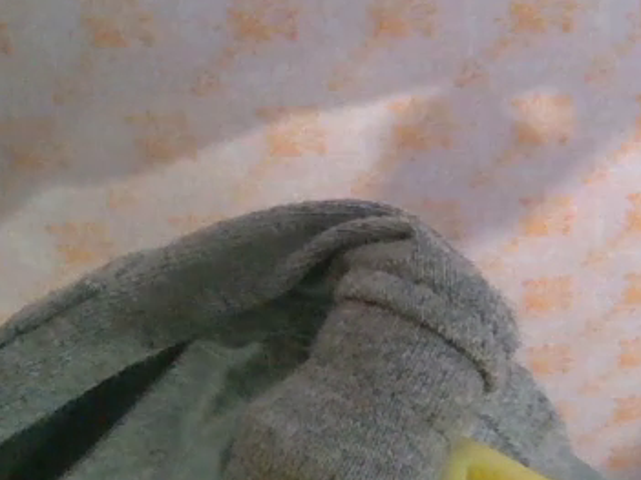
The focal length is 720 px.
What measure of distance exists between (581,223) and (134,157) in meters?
0.363

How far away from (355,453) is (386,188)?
1.639 ft

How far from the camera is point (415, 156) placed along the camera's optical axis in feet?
1.793

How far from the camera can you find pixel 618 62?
0.495 m

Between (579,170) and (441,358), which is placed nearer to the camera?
(441,358)

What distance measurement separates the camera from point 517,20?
1.560ft

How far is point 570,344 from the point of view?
0.689 m

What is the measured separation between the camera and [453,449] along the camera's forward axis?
0.083 metres

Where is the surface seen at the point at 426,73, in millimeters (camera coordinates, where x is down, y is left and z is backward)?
(-118, -75, -501)

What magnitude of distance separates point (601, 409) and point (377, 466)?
76.7 cm

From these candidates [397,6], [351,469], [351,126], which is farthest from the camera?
[351,126]

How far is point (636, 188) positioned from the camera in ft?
1.862

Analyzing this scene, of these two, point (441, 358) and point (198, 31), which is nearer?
point (441, 358)

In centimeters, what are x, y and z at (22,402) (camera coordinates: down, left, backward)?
(2.4, 4.4, -11.2)

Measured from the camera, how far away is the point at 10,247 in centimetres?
59.5

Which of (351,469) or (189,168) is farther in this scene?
(189,168)

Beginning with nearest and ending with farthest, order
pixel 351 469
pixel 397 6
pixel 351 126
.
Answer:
pixel 351 469
pixel 397 6
pixel 351 126

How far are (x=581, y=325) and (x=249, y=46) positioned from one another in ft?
1.346

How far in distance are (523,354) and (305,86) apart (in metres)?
0.360

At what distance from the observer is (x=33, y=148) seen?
1.766 ft

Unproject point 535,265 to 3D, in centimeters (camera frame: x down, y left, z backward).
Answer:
(2.3, -19.1, -62.1)

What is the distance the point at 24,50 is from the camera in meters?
0.489
